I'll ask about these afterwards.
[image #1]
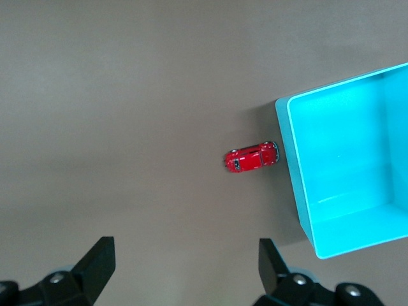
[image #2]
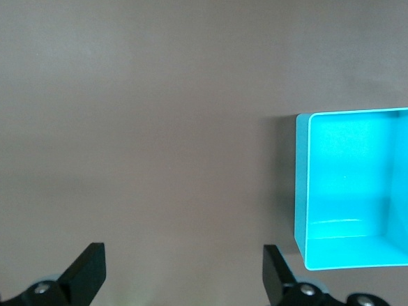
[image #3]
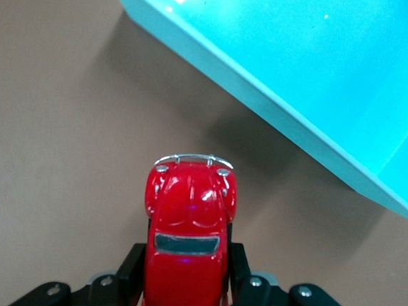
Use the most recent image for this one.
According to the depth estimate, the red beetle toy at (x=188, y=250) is 12 centimeters from the camera.
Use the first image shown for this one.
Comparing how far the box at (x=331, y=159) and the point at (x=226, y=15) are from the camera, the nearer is the point at (x=226, y=15).
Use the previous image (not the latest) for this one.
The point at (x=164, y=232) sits 65 centimeters from the camera.
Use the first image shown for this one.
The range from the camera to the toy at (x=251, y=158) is 49 centimeters.
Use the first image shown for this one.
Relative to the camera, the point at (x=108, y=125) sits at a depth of 49 centimeters.
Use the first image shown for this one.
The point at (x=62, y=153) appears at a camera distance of 51 centimeters.
